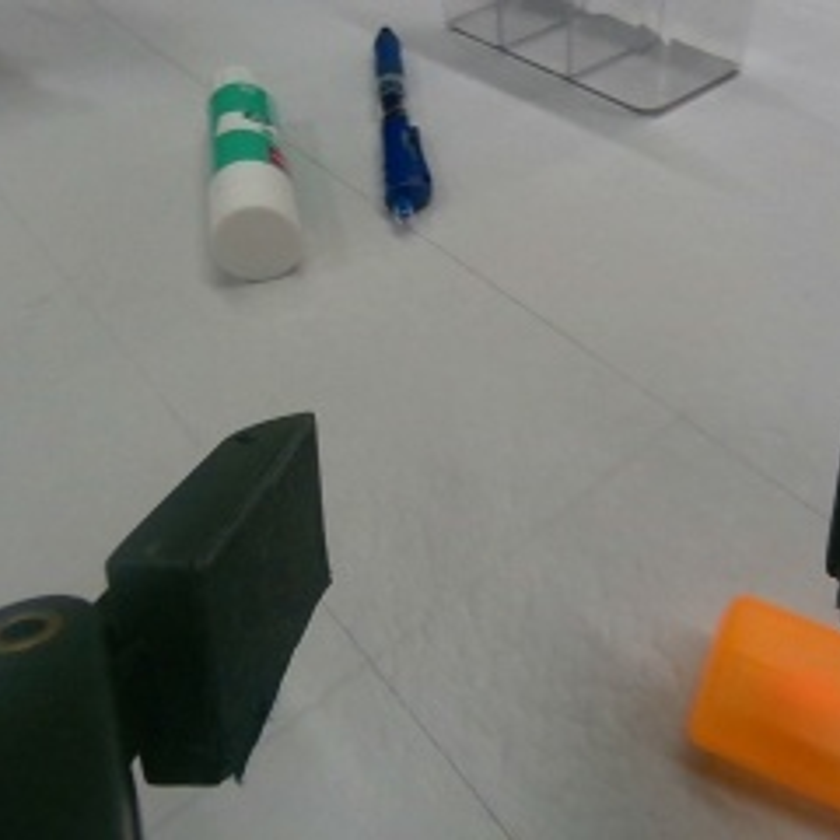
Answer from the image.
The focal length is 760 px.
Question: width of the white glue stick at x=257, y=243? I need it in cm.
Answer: around 2 cm

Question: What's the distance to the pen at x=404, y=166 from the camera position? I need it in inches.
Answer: around 10 in

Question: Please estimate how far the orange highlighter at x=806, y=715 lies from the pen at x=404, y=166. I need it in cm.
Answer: around 20 cm

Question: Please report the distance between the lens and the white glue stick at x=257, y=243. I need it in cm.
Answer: around 22 cm

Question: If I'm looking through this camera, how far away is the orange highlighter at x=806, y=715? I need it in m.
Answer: around 0.12 m

